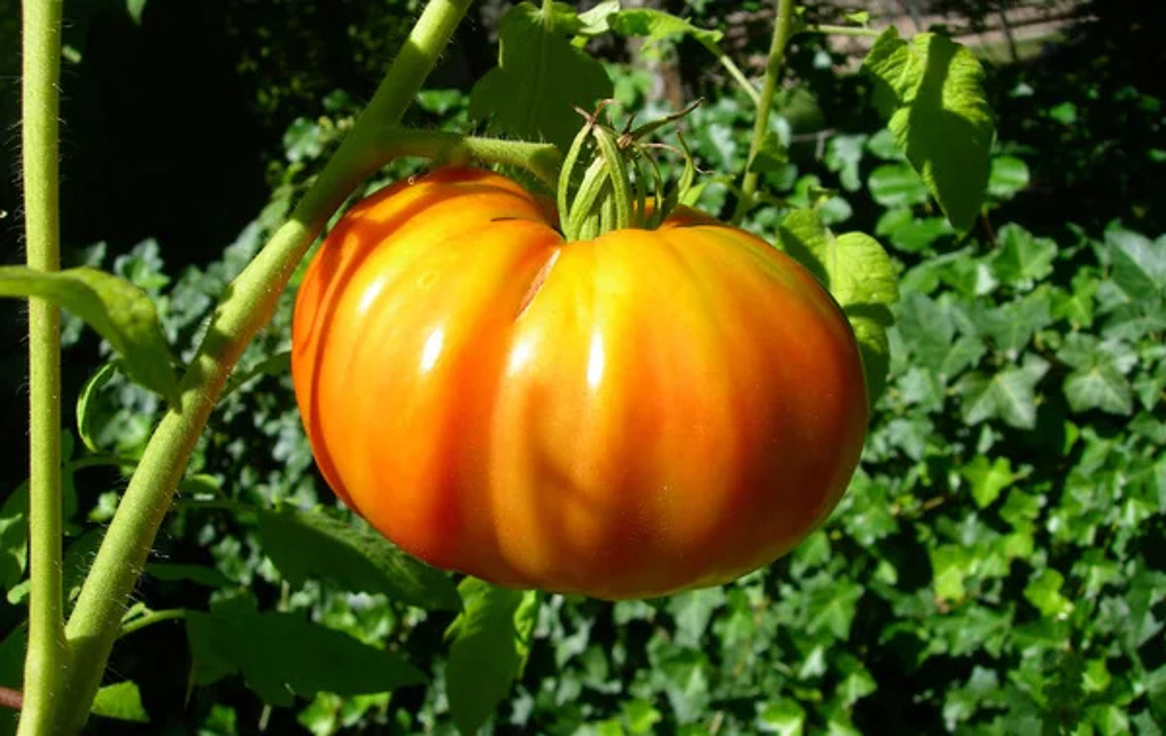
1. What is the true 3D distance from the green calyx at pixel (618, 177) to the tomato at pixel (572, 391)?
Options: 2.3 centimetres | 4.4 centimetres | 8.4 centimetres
4.4 centimetres
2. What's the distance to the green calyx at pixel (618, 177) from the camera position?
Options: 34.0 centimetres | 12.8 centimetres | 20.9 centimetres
34.0 centimetres
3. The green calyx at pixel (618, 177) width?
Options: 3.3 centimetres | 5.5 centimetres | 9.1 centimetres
3.3 centimetres
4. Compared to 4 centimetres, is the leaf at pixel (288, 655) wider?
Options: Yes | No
No
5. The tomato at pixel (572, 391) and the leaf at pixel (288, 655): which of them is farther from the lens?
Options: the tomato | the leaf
the leaf
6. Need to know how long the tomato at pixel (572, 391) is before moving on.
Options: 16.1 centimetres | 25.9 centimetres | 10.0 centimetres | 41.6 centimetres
10.0 centimetres
